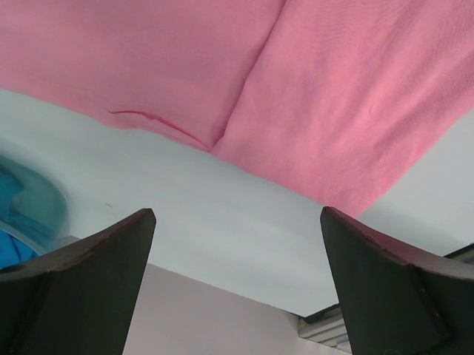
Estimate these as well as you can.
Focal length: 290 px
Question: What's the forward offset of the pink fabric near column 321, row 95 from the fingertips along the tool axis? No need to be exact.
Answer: Along the gripper's pointing direction, the pink fabric near column 321, row 95 lies ahead of the fingertips by 7cm.

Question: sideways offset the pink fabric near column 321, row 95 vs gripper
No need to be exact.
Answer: To be in line with the pink fabric near column 321, row 95, the fingertips should slide 5cm to the right.

